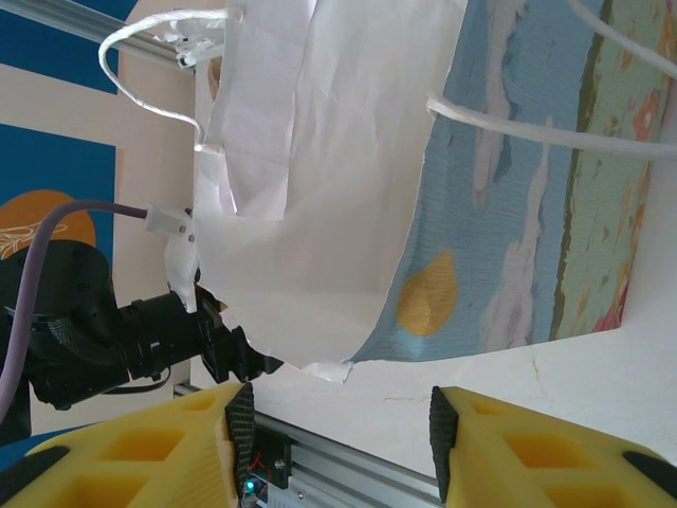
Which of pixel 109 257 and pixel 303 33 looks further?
pixel 109 257

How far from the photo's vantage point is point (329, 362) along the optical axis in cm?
13.3

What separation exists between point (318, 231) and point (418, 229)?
139 millimetres

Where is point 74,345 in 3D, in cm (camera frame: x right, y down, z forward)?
(-16.5, 5.8, 26.0)

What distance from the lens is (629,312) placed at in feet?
0.954

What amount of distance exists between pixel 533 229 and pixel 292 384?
464mm

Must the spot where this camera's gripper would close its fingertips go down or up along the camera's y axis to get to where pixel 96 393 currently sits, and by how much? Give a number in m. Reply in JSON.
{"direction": "down", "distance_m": 0.067}

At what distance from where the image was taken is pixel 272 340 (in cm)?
17.0

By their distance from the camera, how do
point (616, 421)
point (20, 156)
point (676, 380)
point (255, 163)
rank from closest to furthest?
point (255, 163), point (676, 380), point (616, 421), point (20, 156)

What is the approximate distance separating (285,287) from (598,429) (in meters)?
0.257

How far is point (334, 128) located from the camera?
24.9cm

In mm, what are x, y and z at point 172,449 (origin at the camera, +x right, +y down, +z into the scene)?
(-27, 33, 69)

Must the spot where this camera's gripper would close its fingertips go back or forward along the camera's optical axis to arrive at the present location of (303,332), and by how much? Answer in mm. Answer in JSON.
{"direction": "forward", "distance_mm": 83}

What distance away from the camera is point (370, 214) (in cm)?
27.8

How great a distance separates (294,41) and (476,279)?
0.161 m

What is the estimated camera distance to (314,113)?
240mm

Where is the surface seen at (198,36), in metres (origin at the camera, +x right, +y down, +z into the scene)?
(-0.131, -0.206, 0.390)

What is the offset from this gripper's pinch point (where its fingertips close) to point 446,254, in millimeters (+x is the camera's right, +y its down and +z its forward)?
(33, -33, 36)

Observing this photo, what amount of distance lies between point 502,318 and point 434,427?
0.317 feet

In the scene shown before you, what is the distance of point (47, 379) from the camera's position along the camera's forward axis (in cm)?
27.3

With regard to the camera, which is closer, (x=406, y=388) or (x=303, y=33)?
(x=303, y=33)

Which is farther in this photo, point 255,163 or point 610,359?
point 610,359

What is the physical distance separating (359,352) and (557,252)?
0.435 feet

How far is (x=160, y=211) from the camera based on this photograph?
0.983ft

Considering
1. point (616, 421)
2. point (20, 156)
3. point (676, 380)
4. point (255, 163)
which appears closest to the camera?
point (255, 163)

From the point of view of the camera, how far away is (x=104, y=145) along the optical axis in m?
0.823

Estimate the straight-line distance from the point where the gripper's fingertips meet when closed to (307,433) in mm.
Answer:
498
